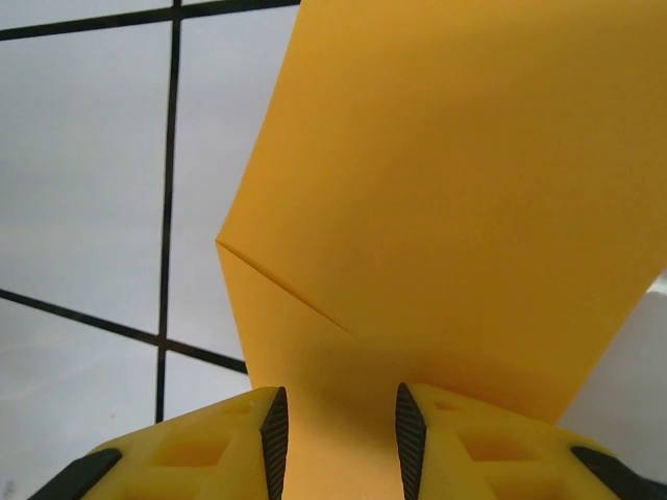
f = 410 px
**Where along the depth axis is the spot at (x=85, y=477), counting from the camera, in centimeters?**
It's roughly 5.7 cm from the lens.

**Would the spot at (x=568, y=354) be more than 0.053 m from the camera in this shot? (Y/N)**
Y.

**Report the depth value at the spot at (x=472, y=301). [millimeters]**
The spot at (x=472, y=301) sits about 90 mm away.

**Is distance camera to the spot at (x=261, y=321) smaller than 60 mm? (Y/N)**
N.

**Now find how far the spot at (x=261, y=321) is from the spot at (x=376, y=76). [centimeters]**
About 6.9 cm apart.

